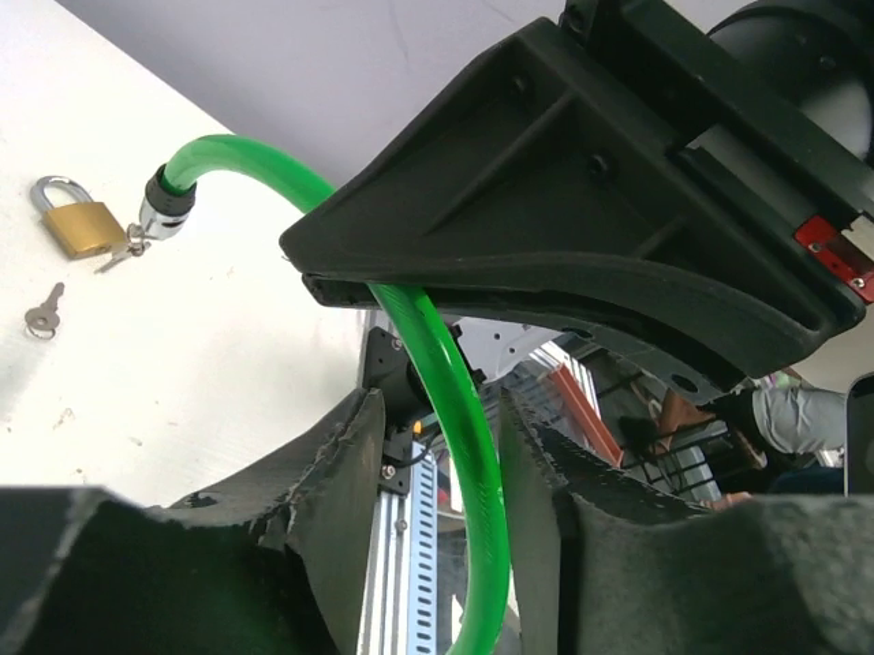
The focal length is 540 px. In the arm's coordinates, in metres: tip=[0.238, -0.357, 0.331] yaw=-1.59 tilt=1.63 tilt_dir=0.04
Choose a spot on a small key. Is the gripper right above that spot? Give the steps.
Small key: at (41, 319)
Going straight down, the gripper lands at: (437, 397)
Gap right in the image ≈ -0.105 m
Gap up in the image ≈ 0.177 m
Image right, in the arm's axes = (cos(yaw), sin(yaw)) = (cos(-1.59), sin(-1.59)) = (-0.019, -1.000)
Image up, in the arm's axes = (-sin(yaw), cos(yaw)) = (1.000, -0.019)
Move = gap right × image right + gap up × image up = -0.105 × (-0.019, -1.000) + 0.177 × (1.000, -0.019) = (0.179, 0.102) m
Goal = tip + move = (0.238, -0.357) + (0.179, 0.102) = (0.417, -0.255) m
Length of the move = √(0.179² + 0.102²) = 0.206 m
Lined up (within 0.02 m)? 0.206 ≥ 0.02, so no
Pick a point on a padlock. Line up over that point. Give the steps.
Padlock: at (83, 225)
Going straight down, the gripper lands at: (437, 397)
Gap right in the image ≈ -0.121 m
Gap up in the image ≈ 0.259 m
Image right, in the arm's axes = (cos(yaw), sin(yaw)) = (cos(-1.59), sin(-1.59)) = (-0.019, -1.000)
Image up, in the arm's axes = (-sin(yaw), cos(yaw)) = (1.000, -0.019)
Move = gap right × image right + gap up × image up = -0.121 × (-0.019, -1.000) + 0.259 × (1.000, -0.019) = (0.261, 0.116) m
Goal = tip + move = (0.238, -0.357) + (0.261, 0.116) = (0.499, -0.241) m
Length of the move = √(0.261² + 0.116²) = 0.286 m
Lined up to begin with (within 0.02 m)? 0.286 ≥ 0.02, so no
